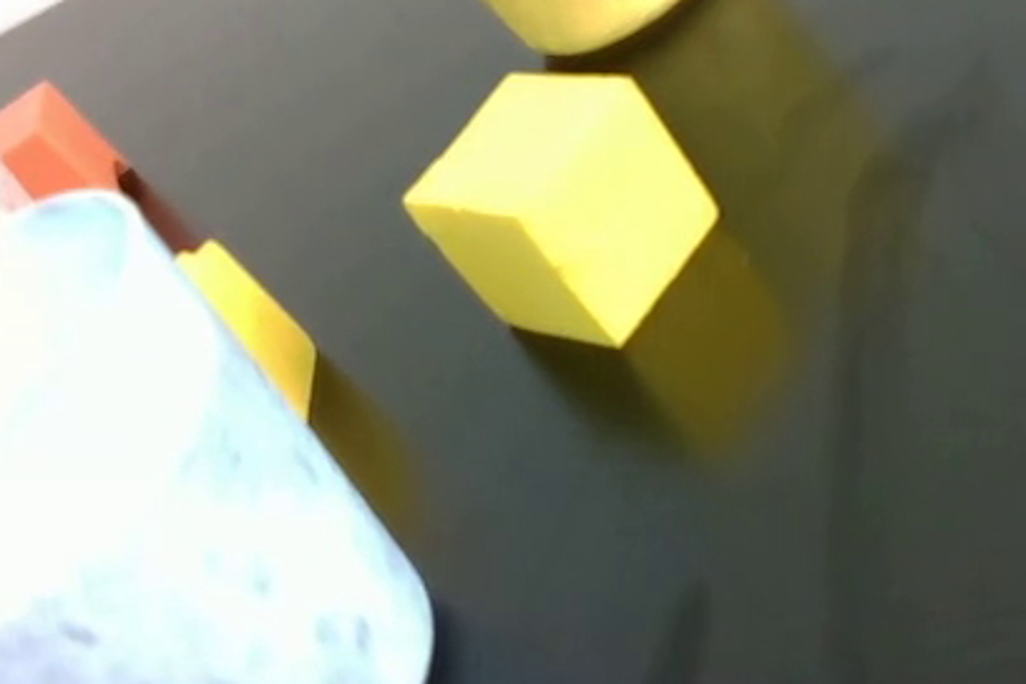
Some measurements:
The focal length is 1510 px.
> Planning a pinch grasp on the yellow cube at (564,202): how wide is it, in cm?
Approx. 4.1 centimeters
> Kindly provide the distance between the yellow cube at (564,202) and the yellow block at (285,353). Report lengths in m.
Approx. 0.081 meters
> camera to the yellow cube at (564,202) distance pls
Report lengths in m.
Approx. 0.228 meters
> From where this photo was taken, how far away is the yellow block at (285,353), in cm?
Approx. 28.3 centimeters
